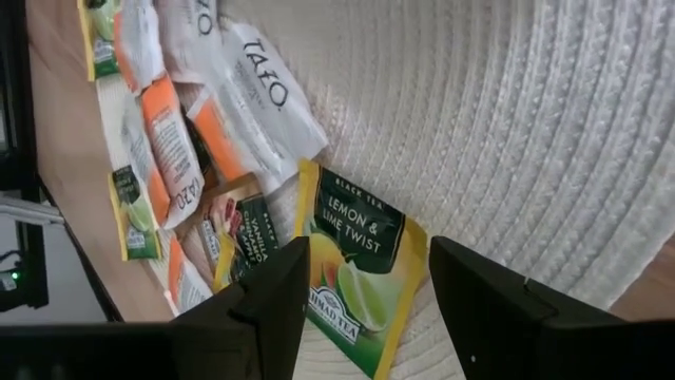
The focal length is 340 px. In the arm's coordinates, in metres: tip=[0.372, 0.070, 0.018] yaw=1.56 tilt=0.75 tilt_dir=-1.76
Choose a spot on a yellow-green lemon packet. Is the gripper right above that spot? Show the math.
Yellow-green lemon packet: at (353, 263)
Spot straight below the gripper: (402, 238)
Error right in the image ≈ -0.020 m
Error up in the image ≈ -0.014 m
Image right, in the arm's axes = (cos(yaw), sin(yaw)) = (cos(1.56), sin(1.56)) = (0.011, 1.000)
Image up, in the arm's axes = (-sin(yaw), cos(yaw)) = (-1.000, 0.011)
Move = error right * image right + error up * image up = -0.020 * (0.011, 1.000) + (-0.014) * (-1.000, 0.011) = (0.014, -0.020) m
Target = tip + move = (0.372, 0.070) + (0.014, -0.020) = (0.386, 0.050) m
Length of the move = sqrt(0.014^2 + (-0.020)^2) = 0.024 m
Lined up (within 0.02 m)? 0.024 >= 0.02, so no
